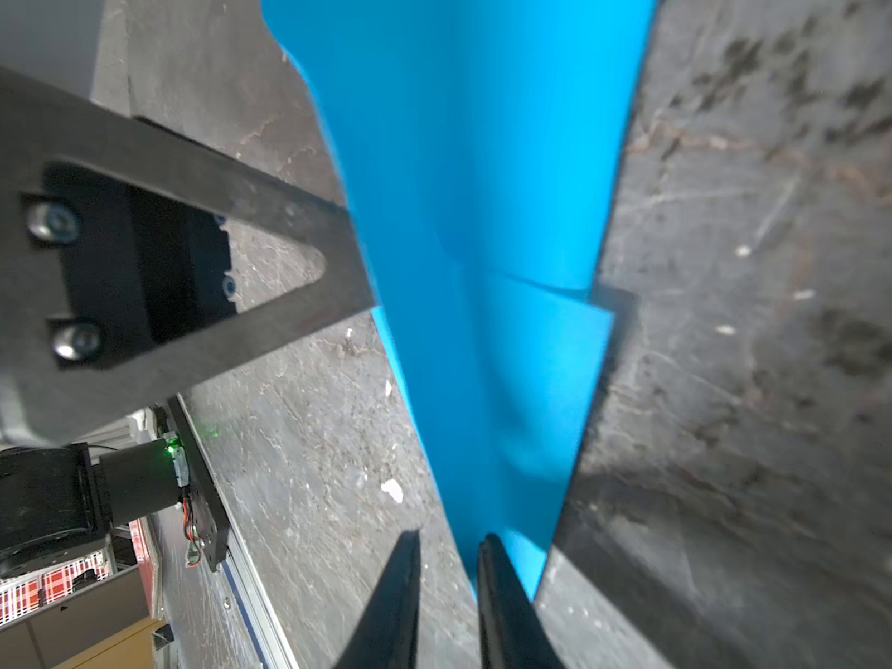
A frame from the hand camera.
Input: How much up or down, in tool terms, separates the jaws' aim from the blue paper located at (536, 75)? Reply in plain English.
Output: In the end effector frame, the vertical misalignment between the approach axis and the blue paper located at (536, 75) is 97 mm up.
Input: how far is the blue paper located at (536, 75) in front of gripper along the direction its pointing
Reply in plain English.
Output: Moving straight along its axis, the tool tip reaches the level of the blue paper located at (536, 75) after 29 mm.
Input: By how much, and which way, is the blue paper located at (536, 75) off to the side of the gripper? Reply in plain English.
Output: Measured sideways from the fingers, the position of the blue paper located at (536, 75) is 19 mm right.
